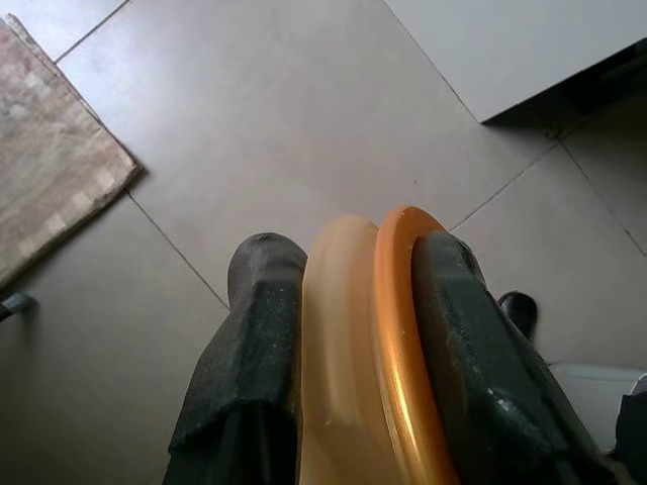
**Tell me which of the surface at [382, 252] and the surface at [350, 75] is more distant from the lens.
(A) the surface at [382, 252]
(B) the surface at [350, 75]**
(B)

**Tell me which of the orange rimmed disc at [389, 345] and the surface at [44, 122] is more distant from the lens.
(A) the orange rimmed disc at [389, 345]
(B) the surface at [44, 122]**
(B)

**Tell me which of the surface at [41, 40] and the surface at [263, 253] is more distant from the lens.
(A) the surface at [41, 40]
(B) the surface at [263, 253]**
(A)

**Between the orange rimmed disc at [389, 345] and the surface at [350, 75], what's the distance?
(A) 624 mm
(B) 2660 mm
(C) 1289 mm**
(A)

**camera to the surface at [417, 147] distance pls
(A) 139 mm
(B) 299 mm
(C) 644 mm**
(C)

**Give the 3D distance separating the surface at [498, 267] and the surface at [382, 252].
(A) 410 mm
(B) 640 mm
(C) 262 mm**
(B)

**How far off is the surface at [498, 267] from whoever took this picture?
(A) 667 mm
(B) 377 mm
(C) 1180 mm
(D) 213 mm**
(A)

